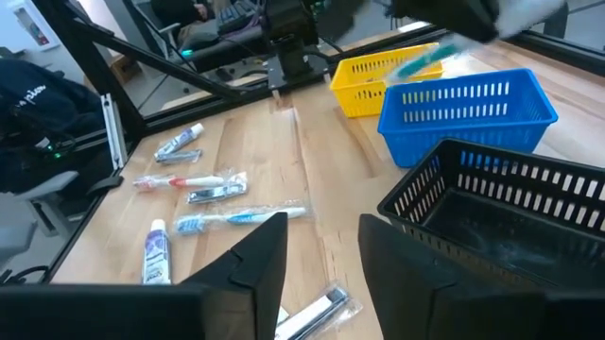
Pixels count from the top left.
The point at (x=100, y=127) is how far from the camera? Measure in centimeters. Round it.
73cm
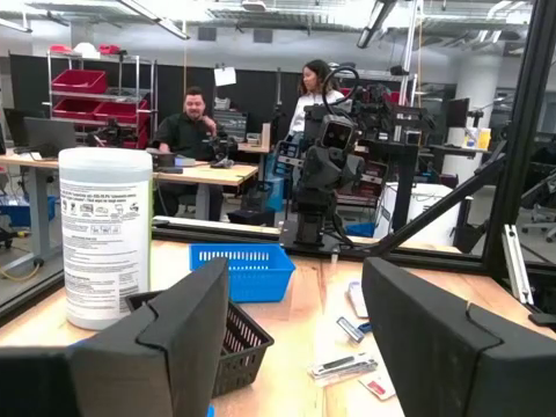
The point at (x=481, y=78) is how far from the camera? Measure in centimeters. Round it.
413cm
